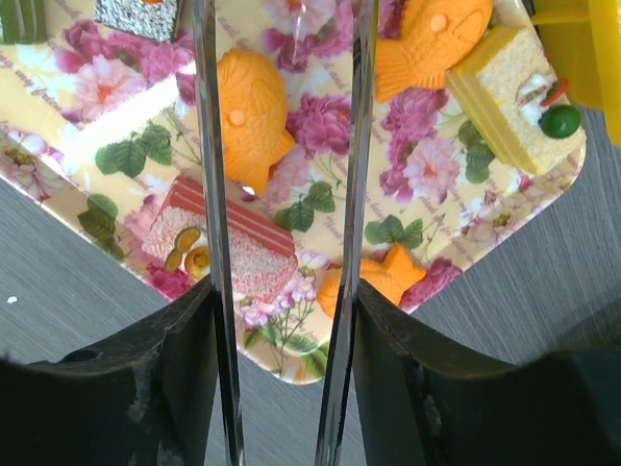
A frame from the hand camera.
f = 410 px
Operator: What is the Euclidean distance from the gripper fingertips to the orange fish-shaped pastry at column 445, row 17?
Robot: 5.0 inches.
